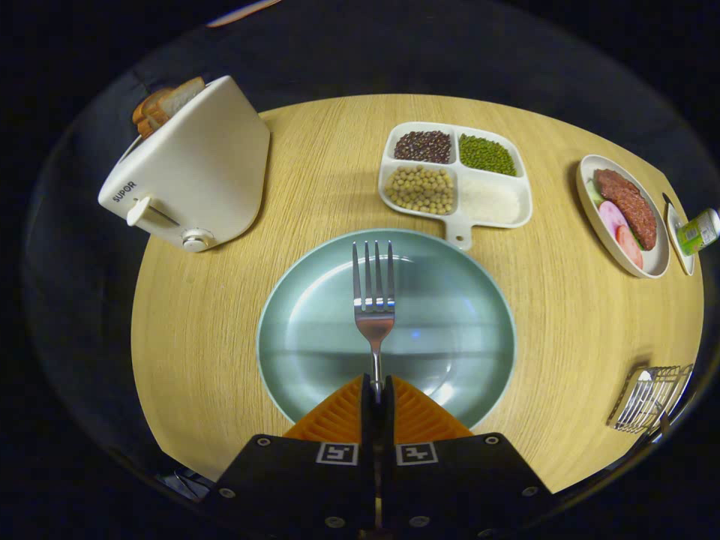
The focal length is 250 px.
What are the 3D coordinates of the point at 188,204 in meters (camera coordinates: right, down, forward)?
(-0.158, -0.070, 0.177)

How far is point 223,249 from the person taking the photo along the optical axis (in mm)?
274

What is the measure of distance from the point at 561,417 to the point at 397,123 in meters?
0.487

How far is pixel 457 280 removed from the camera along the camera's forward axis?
199 millimetres

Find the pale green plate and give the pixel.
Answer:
[298,330]

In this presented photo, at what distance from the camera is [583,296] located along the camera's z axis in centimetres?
18.1

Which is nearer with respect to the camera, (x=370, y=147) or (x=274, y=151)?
(x=370, y=147)

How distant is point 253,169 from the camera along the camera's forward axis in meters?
0.259

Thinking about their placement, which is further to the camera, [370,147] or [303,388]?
[370,147]

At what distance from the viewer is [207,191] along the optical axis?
0.602ft

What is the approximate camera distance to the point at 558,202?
21.8 centimetres

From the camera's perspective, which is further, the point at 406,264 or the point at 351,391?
the point at 406,264

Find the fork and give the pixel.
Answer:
(374, 300)

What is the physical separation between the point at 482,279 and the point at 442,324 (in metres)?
0.056

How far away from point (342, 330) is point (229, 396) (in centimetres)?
16.8

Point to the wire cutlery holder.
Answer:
(650,397)

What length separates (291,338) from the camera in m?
0.209

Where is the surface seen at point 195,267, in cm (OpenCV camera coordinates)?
(-21.9, -0.7, 27.4)

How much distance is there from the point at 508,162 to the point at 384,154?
15.2 centimetres

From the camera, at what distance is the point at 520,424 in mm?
155
